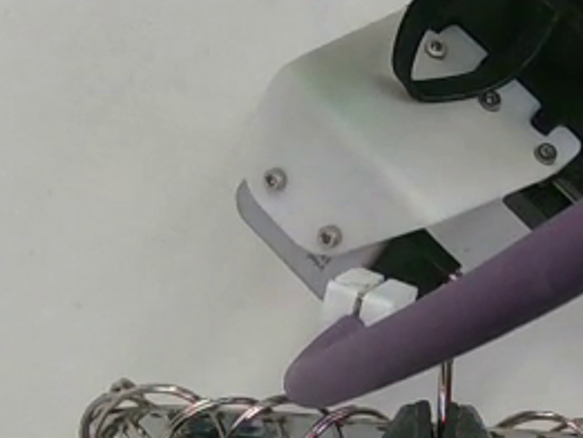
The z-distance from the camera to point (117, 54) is 42.9 centimetres.
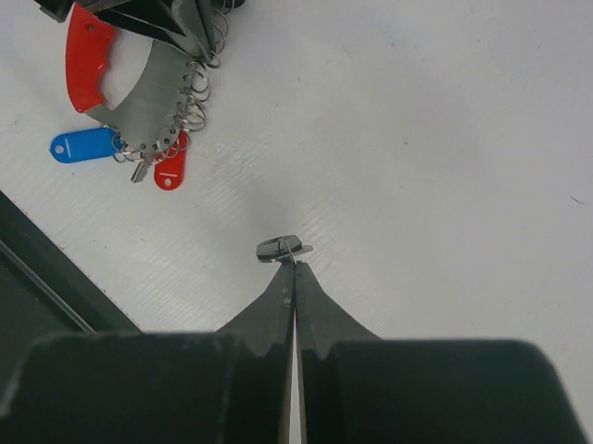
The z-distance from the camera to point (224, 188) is 28.0 centimetres.
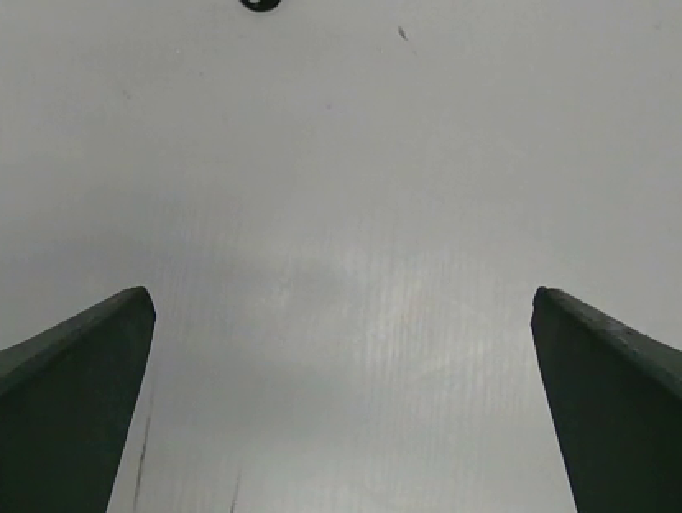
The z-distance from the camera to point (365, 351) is 28.9 centimetres.
